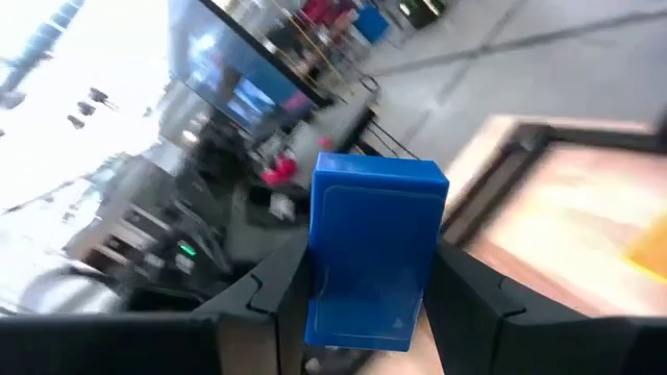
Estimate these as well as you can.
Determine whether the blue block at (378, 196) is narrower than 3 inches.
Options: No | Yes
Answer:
Yes
